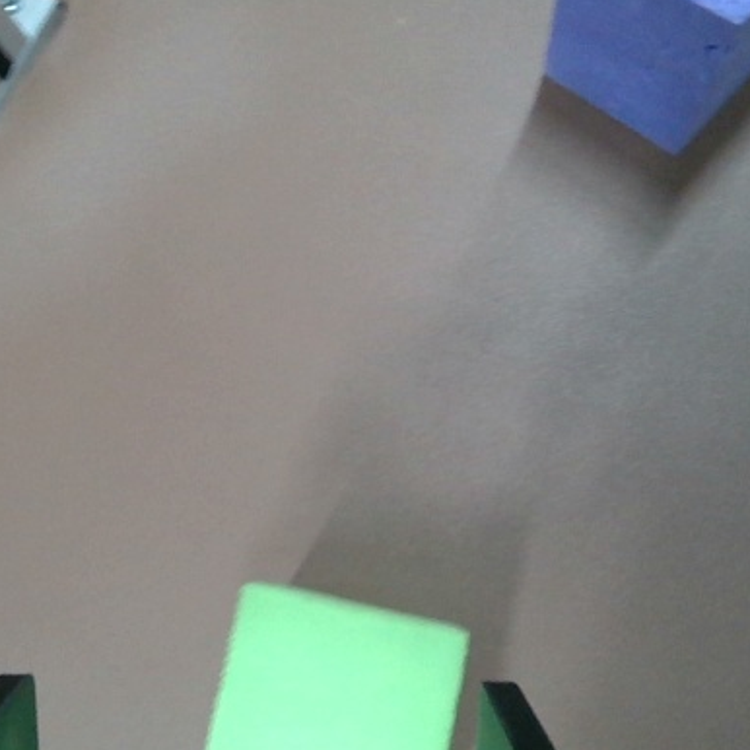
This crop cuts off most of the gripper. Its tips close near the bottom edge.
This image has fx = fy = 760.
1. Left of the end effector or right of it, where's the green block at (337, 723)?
right
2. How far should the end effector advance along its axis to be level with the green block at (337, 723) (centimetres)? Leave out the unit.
2.4
